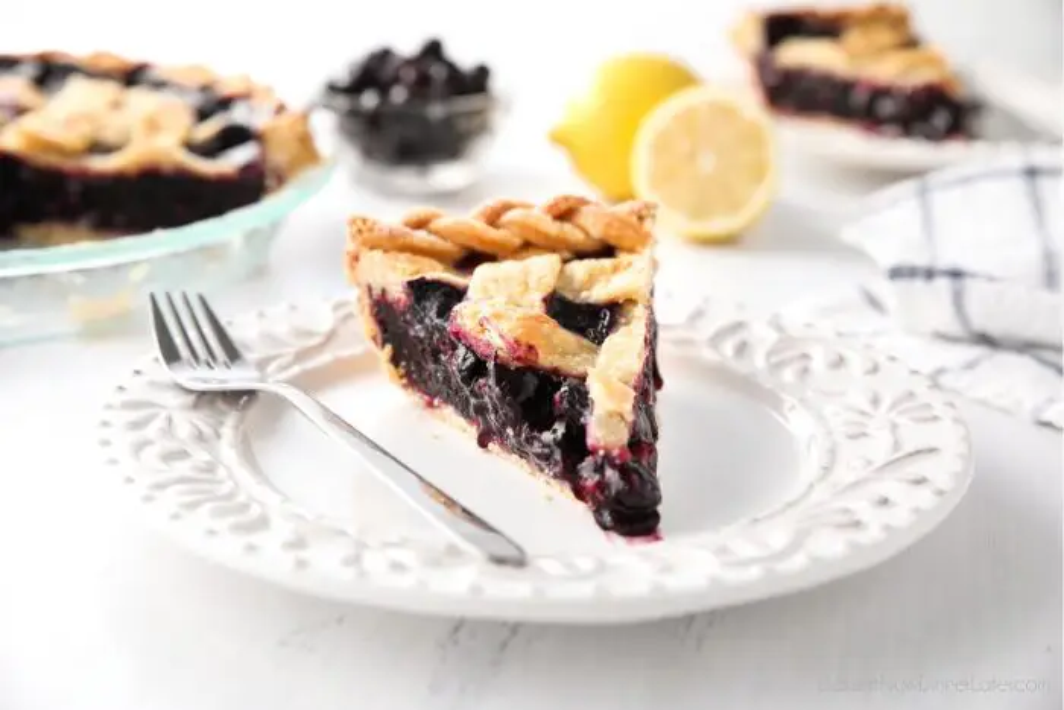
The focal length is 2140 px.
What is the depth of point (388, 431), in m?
0.67
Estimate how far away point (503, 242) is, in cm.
70.6
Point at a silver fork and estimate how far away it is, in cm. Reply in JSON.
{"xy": [239, 374], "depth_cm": 66.5}
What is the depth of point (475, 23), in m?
1.38
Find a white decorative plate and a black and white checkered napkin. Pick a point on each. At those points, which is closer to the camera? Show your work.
White decorative plate: at (727, 478), depth ≈ 63.3 cm
Black and white checkered napkin: at (969, 282), depth ≈ 74.8 cm
Comparison: 63.3 < 74.8
Answer: white decorative plate
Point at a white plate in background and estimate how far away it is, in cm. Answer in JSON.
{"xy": [896, 154], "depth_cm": 95.6}
